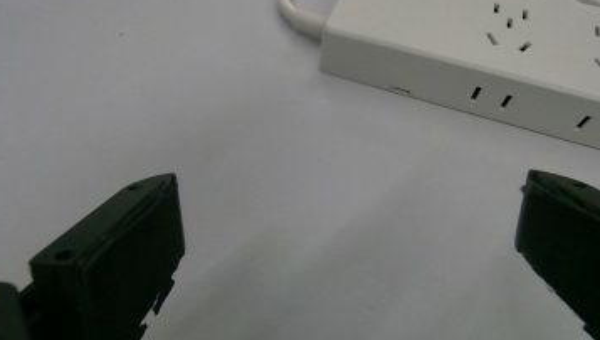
Prompt: Measure the point at (555, 209) to the point at (136, 154), straight line. Give it in cm. Digits only.
Response: 14.3

Prompt: Measure the point at (192, 221) to the point at (447, 265), straight line. Give it in cm. Digits only.
Response: 9.3

Prompt: Measure the point at (113, 120) to the point at (185, 34), straight line. Give it in cm. Digits only.
Response: 6.0

Prompt: Quick one: depth of the point at (113, 120), in cm? Digits only.
Response: 15.9

Prompt: Depth to the point at (192, 221), please. Give it in cm. Digits only.
Response: 13.5

Prompt: Depth reading at the point at (185, 34), in cm? Digits only.
Response: 18.8

Prompt: What distance separates the point at (553, 160) from the camera, in cm? Digits only.
Response: 14.9

